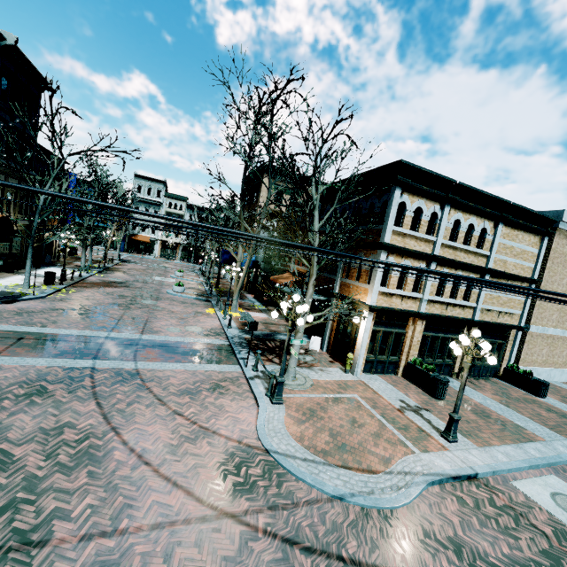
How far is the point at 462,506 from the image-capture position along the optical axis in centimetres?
670

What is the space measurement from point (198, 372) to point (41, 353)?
214 inches

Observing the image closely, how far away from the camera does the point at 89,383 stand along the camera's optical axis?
8.76 meters

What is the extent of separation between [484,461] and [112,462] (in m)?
9.98

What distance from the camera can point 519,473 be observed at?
8383 millimetres

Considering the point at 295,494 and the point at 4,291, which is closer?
the point at 295,494

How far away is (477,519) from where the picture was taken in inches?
251

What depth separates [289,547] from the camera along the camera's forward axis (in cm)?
501

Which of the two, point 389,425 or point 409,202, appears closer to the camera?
point 389,425

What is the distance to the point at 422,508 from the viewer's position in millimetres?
6391

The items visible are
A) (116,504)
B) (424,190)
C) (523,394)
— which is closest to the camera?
(116,504)

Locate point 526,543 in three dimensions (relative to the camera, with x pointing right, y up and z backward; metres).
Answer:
(5.15, -5.51, -6.00)

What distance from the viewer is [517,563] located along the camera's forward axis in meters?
5.50

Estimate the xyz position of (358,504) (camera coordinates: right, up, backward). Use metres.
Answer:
(1.63, -4.81, -6.17)

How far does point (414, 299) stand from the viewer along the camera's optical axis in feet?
45.3

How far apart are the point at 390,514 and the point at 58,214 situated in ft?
117

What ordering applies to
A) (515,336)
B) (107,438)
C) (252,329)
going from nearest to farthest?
(107,438)
(252,329)
(515,336)

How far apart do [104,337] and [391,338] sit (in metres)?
13.2

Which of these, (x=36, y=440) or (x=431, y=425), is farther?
(x=431, y=425)

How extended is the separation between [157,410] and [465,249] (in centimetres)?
1533

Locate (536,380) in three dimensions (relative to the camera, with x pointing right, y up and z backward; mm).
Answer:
(13564, -5202, -15203)

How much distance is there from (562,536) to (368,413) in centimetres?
499

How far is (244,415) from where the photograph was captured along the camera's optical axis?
28.4 feet
